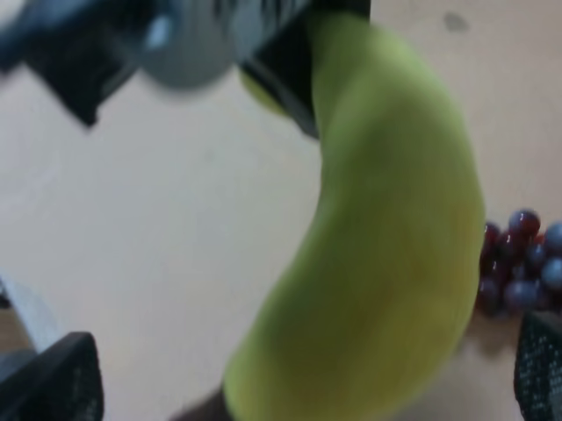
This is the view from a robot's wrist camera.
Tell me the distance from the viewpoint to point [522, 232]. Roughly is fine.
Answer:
32 cm.
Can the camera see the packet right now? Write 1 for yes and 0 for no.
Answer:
0
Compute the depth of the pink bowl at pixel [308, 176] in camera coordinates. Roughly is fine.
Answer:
No pink bowl in this image.
